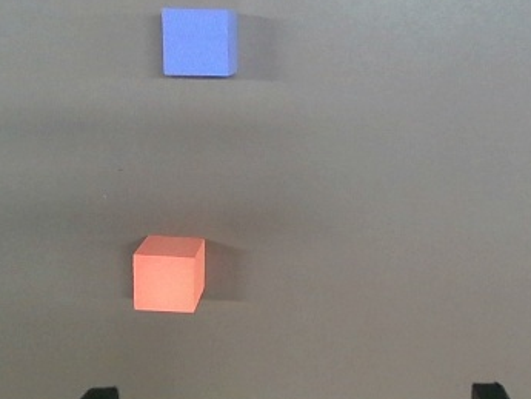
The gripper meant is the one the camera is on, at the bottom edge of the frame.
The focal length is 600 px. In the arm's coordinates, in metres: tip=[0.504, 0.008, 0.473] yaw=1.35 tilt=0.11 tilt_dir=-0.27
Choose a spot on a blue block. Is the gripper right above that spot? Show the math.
Blue block: at (197, 36)
Where the gripper would land: (323, 133)
Offset right in the picture ≈ -0.113 m
Offset up in the picture ≈ 0.101 m
Picture right, in the arm's axes = (cos(yaw), sin(yaw)) = (cos(1.35), sin(1.35)) = (0.219, 0.976)
Picture up, in the arm's axes = (-sin(yaw), cos(yaw)) = (-0.976, 0.219)
Move = offset right × picture right + offset up × picture up = -0.113 × (0.219, 0.976) + 0.101 × (-0.976, 0.219) = (-0.123, -0.088) m
Goal = tip + move = (0.504, 0.008) + (-0.123, -0.088) = (0.381, -0.080) m
Distance to move = √((-0.123)² + (-0.088)²) = 0.151 m
Lined up (within 0.02 m)? 0.151 ≥ 0.02, so no
